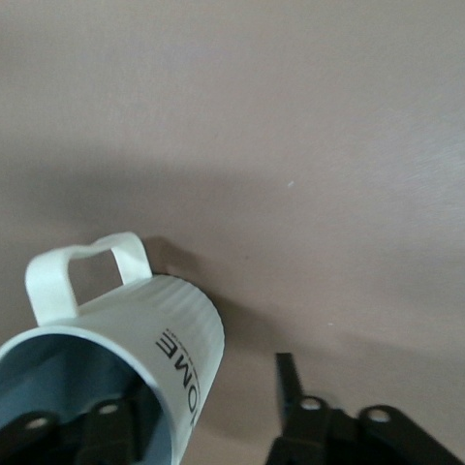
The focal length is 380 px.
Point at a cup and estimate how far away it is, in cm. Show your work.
Location: (155, 328)
Edges: (34, 328), (205, 399)
Apparent size = √((205 − 34)² + (399 − 328)²) = 185 px
True size ≈ 7.5 cm
Distance = focal length × true size / apparent size = 380 × 7.5 / 185 = 15.4 cm
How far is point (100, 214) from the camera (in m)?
0.23
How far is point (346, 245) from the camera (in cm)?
20.7
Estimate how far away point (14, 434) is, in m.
0.10
